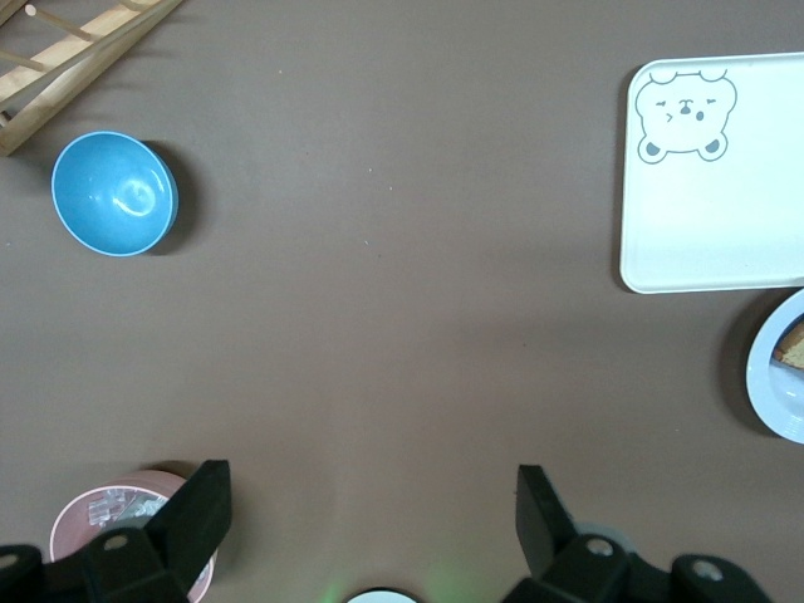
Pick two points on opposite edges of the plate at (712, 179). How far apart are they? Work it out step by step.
True span ≈ 26.7 cm
Opposite edges: (712, 58), (712, 289)
Apparent span = 289 − 58 = 231 px
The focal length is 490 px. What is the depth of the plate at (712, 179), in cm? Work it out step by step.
Depth = focal length × true span / apparent span = 490 × 26.7 / 231 = 56.6 cm
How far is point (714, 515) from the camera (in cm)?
67.1
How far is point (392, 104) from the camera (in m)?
0.562
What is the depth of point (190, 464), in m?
0.662
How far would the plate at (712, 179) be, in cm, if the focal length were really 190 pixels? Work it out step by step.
Depth = focal length × true span / apparent span = 190 × 26.7 / 231 = 22.0 cm
